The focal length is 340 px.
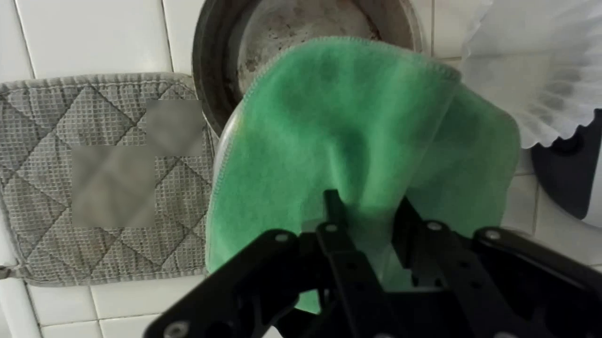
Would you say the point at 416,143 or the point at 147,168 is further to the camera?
the point at 147,168

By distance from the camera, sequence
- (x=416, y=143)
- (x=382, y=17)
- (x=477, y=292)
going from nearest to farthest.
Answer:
(x=477, y=292) < (x=416, y=143) < (x=382, y=17)

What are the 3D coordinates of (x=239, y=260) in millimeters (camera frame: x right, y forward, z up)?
(-20, 107, -28)

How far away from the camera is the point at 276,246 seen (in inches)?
4.50

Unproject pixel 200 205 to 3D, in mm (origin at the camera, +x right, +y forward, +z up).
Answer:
(-91, 307, -31)

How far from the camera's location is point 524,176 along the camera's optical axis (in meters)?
0.330

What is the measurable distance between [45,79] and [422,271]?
31.0 centimetres

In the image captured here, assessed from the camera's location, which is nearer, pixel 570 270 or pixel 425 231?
pixel 570 270

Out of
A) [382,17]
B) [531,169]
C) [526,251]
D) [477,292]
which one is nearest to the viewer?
[477,292]

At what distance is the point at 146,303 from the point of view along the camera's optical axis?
34.0 cm

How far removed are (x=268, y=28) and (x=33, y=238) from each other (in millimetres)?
275

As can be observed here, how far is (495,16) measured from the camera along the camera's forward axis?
0.950ft

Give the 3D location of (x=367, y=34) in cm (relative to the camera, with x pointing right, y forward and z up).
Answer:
(5.3, 28.5, 11.4)

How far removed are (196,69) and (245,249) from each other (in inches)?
6.52

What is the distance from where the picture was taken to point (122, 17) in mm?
275

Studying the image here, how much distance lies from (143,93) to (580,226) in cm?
43.1

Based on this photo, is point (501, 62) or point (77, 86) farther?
point (501, 62)

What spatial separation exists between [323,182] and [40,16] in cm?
27.3

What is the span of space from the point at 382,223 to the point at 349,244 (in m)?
0.035

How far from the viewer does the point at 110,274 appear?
1.048 feet

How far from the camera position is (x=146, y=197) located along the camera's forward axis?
301mm

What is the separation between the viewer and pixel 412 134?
0.457 feet

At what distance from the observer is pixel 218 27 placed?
25.1 cm
